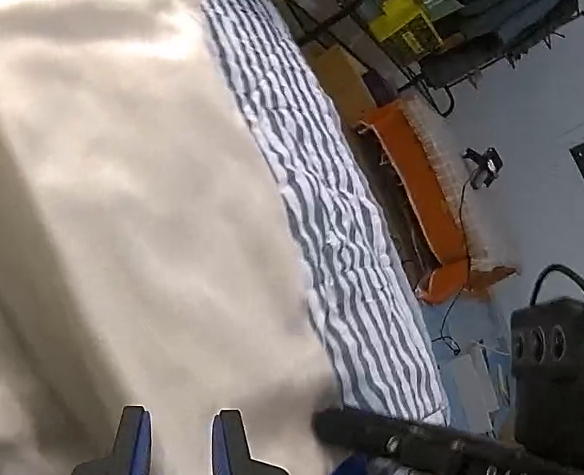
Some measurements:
Looking at pixel (x=364, y=25) and pixel (x=122, y=46), the one further back is pixel (x=364, y=25).
The estimated distance from pixel (x=574, y=127) to pixel (x=406, y=204) is 2.17m.
The camera sees pixel (x=574, y=127) at a depth of 3.12m.
The real-world distance between pixel (x=400, y=46) and pixel (x=4, y=407) is approximately 2.72m.
